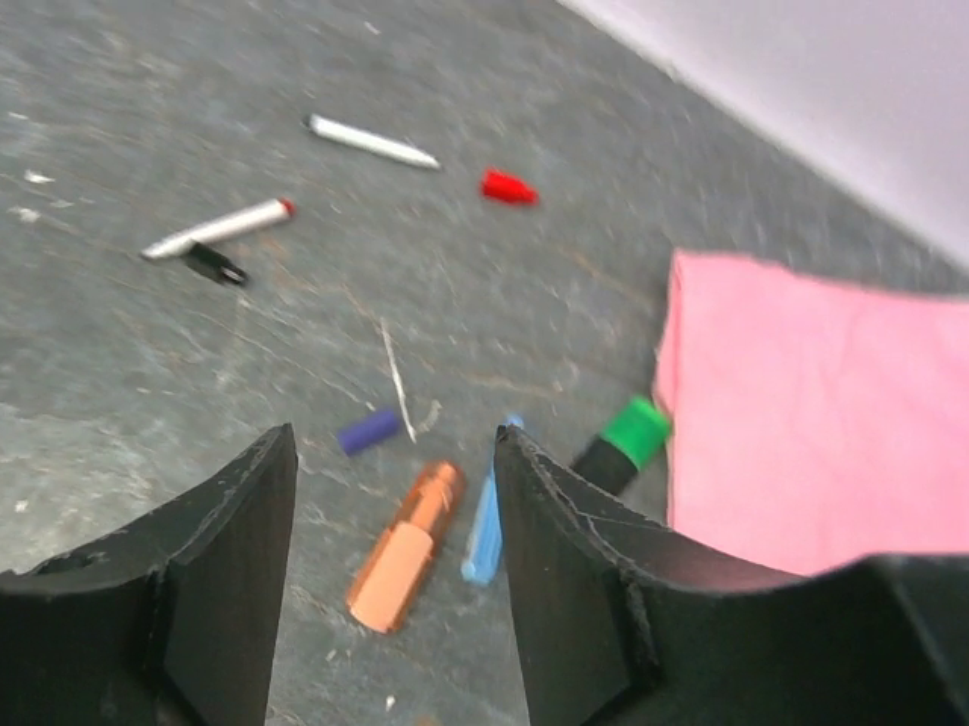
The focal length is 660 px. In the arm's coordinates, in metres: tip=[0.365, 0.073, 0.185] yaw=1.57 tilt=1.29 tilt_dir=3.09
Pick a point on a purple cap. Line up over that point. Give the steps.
Purple cap: pixel (367, 431)
Spot straight below the gripper: (341, 544)
Offset right in the image ≈ 0.010 m
Offset up in the image ≈ 0.054 m
Image right, in the arm's axes = (cos(yaw), sin(yaw)) = (cos(1.57), sin(1.57)) = (0.001, 1.000)
Image up, in the arm's axes = (-sin(yaw), cos(yaw)) = (-1.000, 0.001)
Move = offset right × image right + offset up × image up = 0.010 × (0.001, 1.000) + 0.054 × (-1.000, 0.001) = (-0.054, 0.010) m
Target = tip + move = (0.365, 0.073) + (-0.054, 0.010) = (0.311, 0.083) m
Length of the move = √((-0.054)² + 0.010²) = 0.055 m
Lined up already (within 0.02 m)? 0.055 ≥ 0.02, so no
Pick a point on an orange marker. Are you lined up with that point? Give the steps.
Orange marker: pixel (403, 549)
Spot straight below the gripper: (341, 544)
Offset right in the image ≈ 0.028 m
Offset up in the image ≈ -0.004 m
Image right, in the arm's axes = (cos(yaw), sin(yaw)) = (cos(1.57), sin(1.57)) = (0.001, 1.000)
Image up, in the arm's axes = (-sin(yaw), cos(yaw)) = (-1.000, 0.001)
Move = offset right × image right + offset up × image up = 0.028 × (0.001, 1.000) + (-0.004) × (-1.000, 0.001) = (0.004, 0.028) m
Target = tip + move = (0.365, 0.073) + (0.004, 0.028) = (0.369, 0.101) m
Length of the move = √(0.004² + 0.028²) = 0.028 m
Lined up (within 0.02 m)? 0.028 ≥ 0.02, so no
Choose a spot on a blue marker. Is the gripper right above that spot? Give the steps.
Blue marker: pixel (482, 530)
Spot straight below the gripper: (341, 544)
Offset right in the image ≈ 0.065 m
Offset up in the image ≈ 0.005 m
Image right, in the arm's axes = (cos(yaw), sin(yaw)) = (cos(1.57), sin(1.57)) = (0.001, 1.000)
Image up, in the arm's axes = (-sin(yaw), cos(yaw)) = (-1.000, 0.001)
Move = offset right × image right + offset up × image up = 0.065 × (0.001, 1.000) + 0.005 × (-1.000, 0.001) = (-0.005, 0.065) m
Target = tip + move = (0.365, 0.073) + (-0.005, 0.065) = (0.360, 0.138) m
Length of the move = √((-0.005)² + 0.065²) = 0.065 m
Lined up (within 0.02 m)? 0.065 ≥ 0.02, so no
